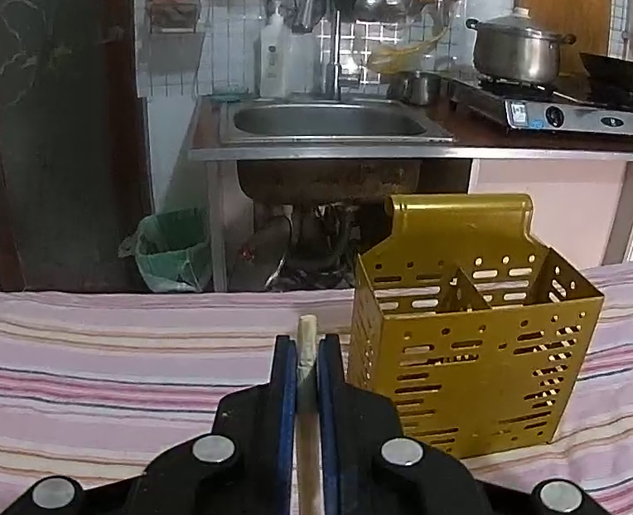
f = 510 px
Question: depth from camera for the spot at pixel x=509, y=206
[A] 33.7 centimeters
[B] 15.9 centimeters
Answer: [A]

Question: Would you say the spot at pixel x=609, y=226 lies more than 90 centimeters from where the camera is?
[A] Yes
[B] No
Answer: [A]

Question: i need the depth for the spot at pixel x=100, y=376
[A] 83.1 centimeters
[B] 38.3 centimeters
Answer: [B]

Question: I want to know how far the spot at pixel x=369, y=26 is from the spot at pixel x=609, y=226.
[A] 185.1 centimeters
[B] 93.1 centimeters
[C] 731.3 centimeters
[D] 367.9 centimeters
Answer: [B]

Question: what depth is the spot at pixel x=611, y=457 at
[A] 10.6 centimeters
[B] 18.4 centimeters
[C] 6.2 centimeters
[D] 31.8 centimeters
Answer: [D]

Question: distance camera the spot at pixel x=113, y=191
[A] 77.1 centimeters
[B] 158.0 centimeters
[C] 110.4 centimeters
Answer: [B]

